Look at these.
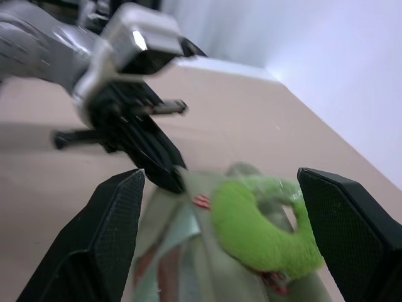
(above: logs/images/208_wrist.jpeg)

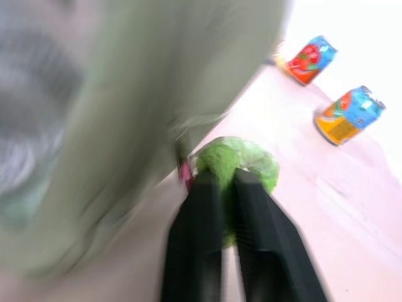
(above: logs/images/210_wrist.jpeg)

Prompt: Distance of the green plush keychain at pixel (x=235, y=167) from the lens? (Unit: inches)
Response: 3.6 inches

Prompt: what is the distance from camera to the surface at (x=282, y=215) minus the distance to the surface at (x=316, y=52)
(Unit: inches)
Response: -15.3 inches

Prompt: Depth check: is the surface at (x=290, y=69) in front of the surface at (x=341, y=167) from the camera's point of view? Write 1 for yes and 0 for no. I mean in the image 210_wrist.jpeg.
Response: 0

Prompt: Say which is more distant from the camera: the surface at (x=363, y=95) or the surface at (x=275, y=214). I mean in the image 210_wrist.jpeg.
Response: The surface at (x=363, y=95)

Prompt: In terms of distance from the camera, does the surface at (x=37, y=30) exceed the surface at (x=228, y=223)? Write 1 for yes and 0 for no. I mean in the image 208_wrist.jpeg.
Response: 1

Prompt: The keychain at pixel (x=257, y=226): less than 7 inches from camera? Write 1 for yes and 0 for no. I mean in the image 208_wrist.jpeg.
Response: 1

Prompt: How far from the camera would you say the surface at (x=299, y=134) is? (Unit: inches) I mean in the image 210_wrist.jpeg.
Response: 13.9 inches

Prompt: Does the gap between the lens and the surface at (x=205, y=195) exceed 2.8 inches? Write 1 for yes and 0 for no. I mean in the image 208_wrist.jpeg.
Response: 1

